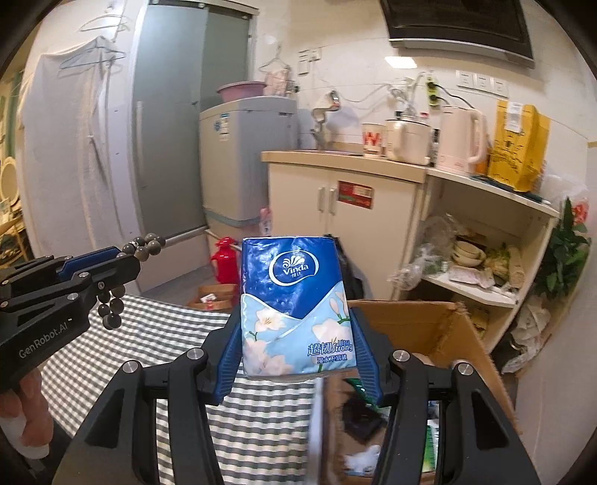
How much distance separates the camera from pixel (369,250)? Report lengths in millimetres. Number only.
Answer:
824
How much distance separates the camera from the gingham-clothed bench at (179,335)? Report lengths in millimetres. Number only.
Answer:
396
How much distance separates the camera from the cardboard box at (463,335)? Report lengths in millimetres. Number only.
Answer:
294
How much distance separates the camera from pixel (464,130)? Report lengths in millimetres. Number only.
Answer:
523
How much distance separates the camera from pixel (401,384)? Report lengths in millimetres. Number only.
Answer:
63
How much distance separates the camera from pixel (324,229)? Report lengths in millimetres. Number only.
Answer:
941
